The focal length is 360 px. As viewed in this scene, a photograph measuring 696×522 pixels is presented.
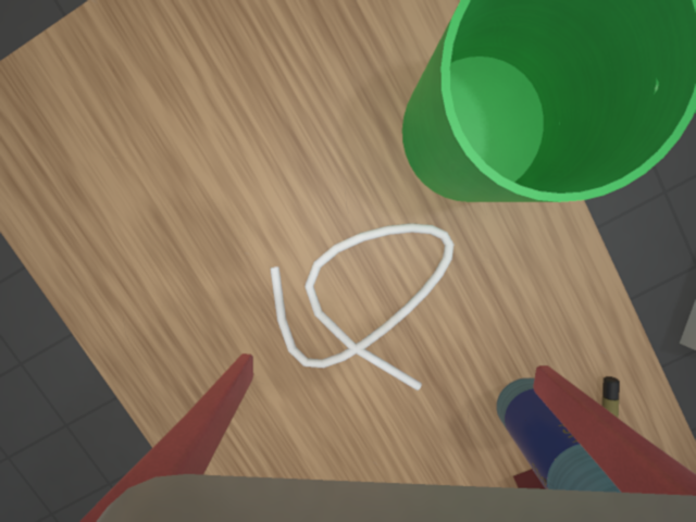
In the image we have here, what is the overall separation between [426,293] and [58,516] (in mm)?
334

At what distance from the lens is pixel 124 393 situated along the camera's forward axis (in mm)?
265

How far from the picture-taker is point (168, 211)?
244mm

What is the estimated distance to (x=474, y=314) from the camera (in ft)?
0.82

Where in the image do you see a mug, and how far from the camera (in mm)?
(551, 98), 211 mm

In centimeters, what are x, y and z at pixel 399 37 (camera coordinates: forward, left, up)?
(22.3, -3.2, 13.7)

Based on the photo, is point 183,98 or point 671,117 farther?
point 183,98

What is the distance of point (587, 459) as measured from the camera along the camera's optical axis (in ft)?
0.58

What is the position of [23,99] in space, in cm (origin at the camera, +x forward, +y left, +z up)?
(23.4, 20.9, 10.4)

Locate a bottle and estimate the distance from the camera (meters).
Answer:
(548, 442), 0.199 meters

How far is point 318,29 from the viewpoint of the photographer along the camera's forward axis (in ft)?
0.73

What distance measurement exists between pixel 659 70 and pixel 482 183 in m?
0.08

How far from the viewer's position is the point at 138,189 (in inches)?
9.51

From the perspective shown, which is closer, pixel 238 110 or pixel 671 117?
pixel 671 117

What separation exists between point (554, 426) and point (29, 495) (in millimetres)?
382

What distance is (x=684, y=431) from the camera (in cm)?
26.1

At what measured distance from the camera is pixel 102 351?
26.1cm

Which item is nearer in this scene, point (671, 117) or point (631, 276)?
point (671, 117)

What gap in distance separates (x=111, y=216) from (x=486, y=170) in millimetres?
239
